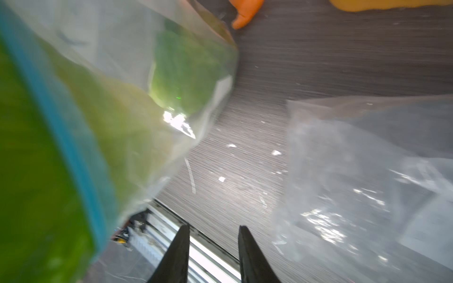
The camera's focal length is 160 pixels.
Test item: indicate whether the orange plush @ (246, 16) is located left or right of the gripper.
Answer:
Right for the orange plush @ (246, 16).
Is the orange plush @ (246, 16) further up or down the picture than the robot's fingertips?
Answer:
The orange plush @ (246, 16) is further up in the picture.
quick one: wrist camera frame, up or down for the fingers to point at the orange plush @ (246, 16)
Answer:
It has to go up to point at the orange plush @ (246, 16).
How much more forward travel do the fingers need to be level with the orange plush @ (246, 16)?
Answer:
Around 233 mm forward.
